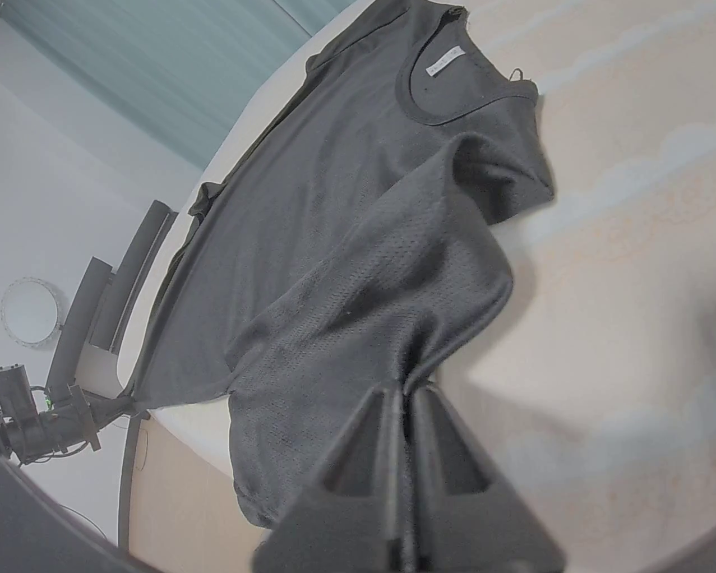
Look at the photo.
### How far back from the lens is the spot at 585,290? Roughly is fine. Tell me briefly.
Around 3 inches.

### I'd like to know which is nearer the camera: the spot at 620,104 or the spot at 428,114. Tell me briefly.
The spot at 620,104, I think.

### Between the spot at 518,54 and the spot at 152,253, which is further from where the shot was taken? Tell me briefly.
Probably the spot at 152,253.

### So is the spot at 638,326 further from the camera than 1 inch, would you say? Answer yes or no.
yes

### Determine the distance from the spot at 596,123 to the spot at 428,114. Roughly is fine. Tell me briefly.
I'd say 4 inches.

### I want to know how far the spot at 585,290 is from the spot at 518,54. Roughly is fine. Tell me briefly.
About 6 inches, straight-line.

